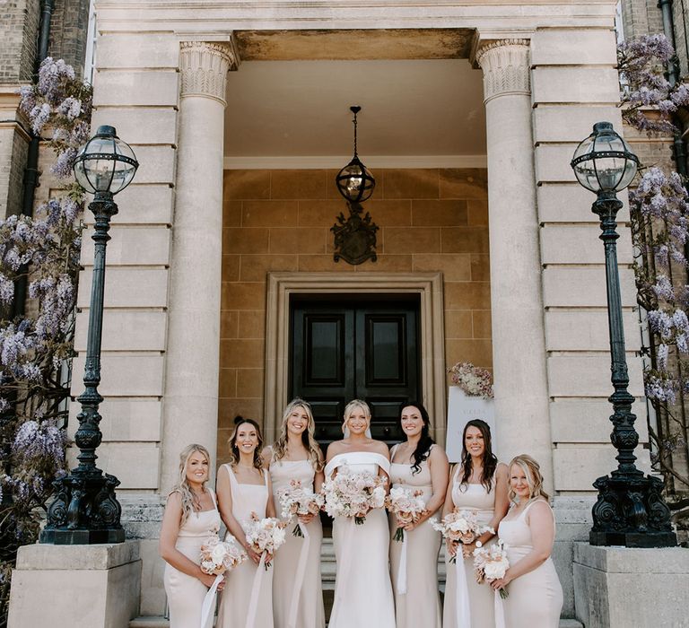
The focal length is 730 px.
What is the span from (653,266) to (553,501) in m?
4.87

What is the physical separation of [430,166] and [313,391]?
4.14 metres

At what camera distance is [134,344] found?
7.77 metres

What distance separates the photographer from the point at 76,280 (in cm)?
1017

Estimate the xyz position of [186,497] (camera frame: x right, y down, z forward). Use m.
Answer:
(-1.21, 1.40, 5.57)

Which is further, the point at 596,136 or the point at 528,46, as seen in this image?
the point at 528,46

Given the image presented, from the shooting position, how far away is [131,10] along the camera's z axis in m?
8.48

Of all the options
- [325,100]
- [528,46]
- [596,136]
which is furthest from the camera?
[325,100]

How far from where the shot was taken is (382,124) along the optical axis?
35.8ft

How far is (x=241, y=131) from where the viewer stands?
11.2 m

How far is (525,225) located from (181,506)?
468 centimetres

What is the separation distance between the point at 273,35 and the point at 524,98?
2991mm

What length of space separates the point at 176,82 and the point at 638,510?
6.55 meters

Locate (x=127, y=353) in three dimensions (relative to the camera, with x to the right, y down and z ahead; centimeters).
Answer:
(-231, 42, 777)

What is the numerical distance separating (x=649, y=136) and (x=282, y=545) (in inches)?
329

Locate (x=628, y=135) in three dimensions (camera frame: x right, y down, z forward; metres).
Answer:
(4.35, -2.74, 11.16)

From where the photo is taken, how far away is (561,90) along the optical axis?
26.8 feet

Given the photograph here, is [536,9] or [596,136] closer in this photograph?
[596,136]

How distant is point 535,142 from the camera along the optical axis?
8117 millimetres

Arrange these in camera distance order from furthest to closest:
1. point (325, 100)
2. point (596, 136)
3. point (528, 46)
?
1. point (325, 100)
2. point (528, 46)
3. point (596, 136)

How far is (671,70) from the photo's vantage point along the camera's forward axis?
36.9 feet

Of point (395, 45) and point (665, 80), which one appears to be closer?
point (395, 45)

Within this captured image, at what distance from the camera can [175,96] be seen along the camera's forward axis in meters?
8.31
